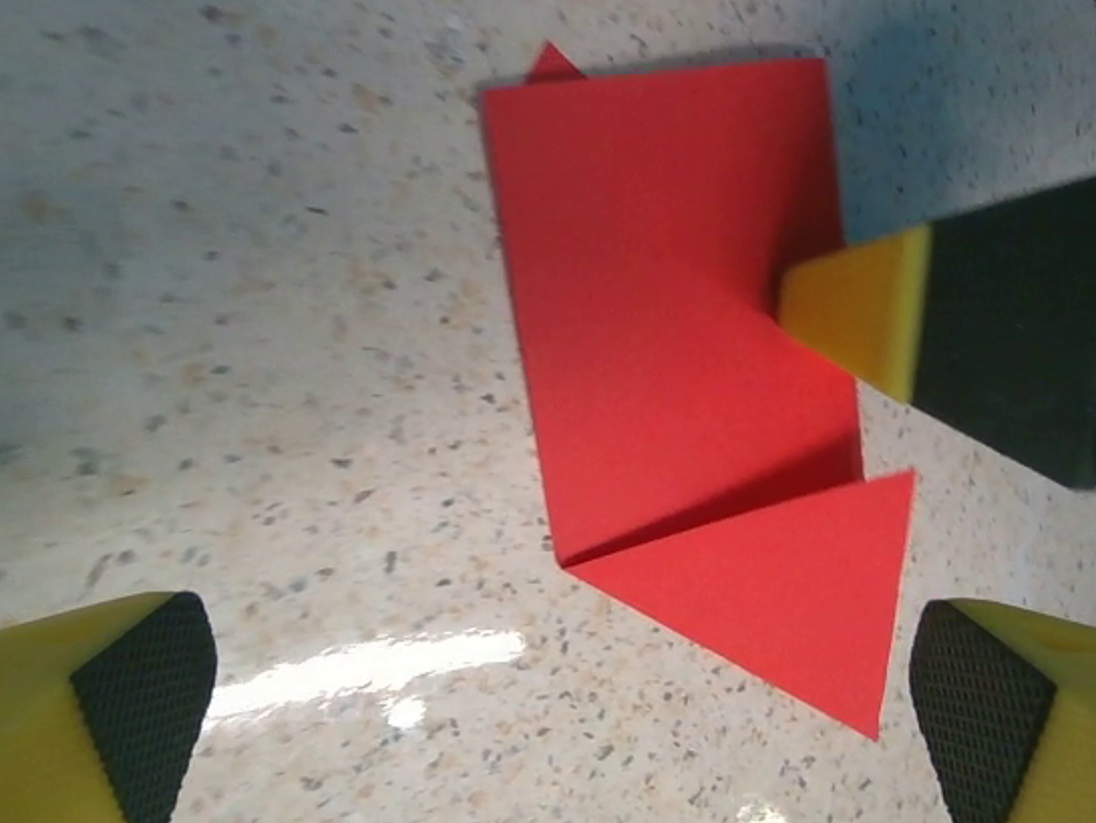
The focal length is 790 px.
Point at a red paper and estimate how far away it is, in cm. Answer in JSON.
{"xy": [706, 498], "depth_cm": 19.0}
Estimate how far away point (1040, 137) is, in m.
0.267
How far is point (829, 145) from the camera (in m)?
0.202
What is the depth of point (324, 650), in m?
0.140
